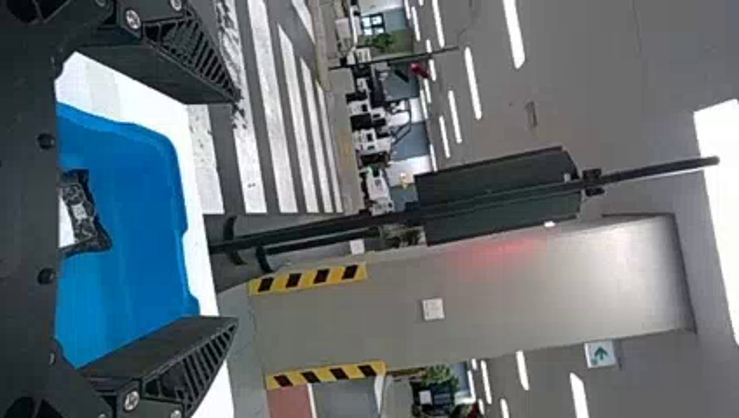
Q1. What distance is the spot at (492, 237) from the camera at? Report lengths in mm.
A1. Its depth is about 2592 millimetres.

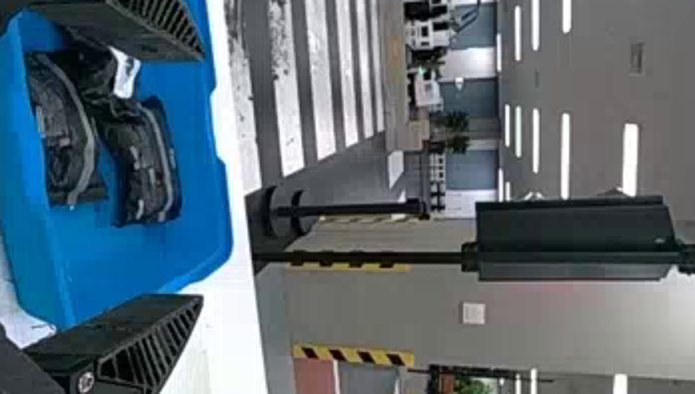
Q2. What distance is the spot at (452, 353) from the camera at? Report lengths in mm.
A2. Its depth is about 2634 millimetres.

